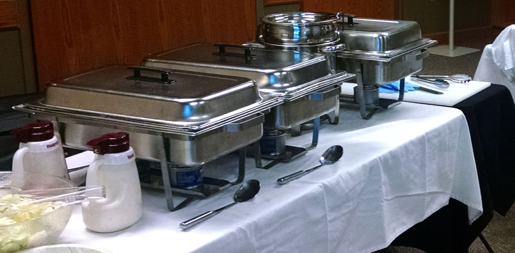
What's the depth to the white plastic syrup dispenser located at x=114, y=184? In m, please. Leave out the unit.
1.94
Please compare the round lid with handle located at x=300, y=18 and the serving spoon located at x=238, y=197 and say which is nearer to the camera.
serving spoon
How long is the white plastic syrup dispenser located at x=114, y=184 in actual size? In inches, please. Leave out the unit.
8
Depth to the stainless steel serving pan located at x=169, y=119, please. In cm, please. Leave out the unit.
205
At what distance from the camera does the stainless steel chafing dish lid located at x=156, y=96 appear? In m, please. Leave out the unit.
2.09
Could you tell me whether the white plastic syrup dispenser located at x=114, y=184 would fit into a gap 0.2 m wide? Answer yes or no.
Yes.
